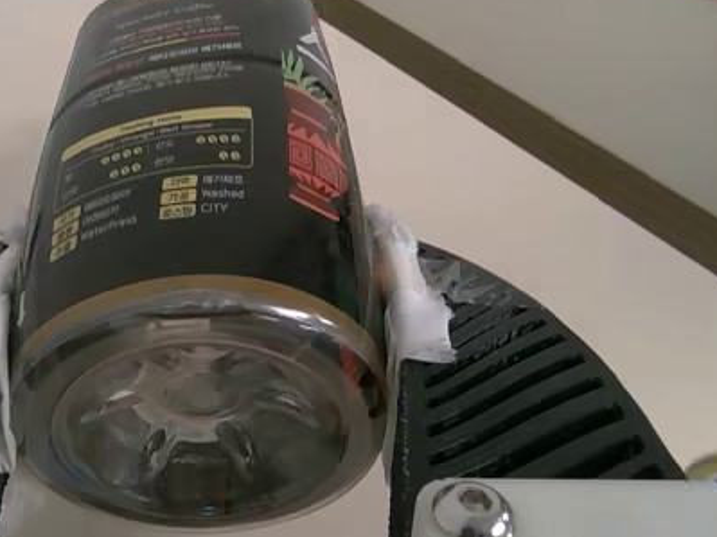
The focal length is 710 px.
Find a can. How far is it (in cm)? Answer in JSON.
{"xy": [200, 374], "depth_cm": 9.8}
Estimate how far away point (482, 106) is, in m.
0.429
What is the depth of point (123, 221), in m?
0.100
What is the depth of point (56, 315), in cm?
9.4
